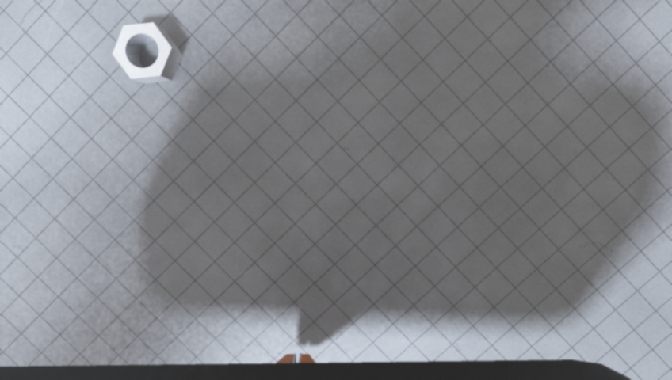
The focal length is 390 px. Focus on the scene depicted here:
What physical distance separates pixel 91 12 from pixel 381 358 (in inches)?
5.97

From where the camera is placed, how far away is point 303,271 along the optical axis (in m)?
0.135

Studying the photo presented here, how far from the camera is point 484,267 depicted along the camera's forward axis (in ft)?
0.440

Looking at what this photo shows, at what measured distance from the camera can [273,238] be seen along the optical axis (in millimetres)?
134

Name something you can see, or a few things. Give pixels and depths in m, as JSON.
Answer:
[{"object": "nut", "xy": [134, 47], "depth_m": 0.126}]

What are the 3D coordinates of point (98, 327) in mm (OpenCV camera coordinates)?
(-83, 48, 138)

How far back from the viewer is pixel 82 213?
13.5 cm

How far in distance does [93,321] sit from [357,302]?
0.304 ft

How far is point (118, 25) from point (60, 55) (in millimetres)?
22

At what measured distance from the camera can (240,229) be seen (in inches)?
5.29

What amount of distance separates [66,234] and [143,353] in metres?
0.049

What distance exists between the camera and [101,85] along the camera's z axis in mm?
131

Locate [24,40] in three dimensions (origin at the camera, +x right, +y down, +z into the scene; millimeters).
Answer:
(-103, -49, 130)

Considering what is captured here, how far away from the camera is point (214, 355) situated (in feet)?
0.454

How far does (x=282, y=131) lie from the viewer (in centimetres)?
13.1
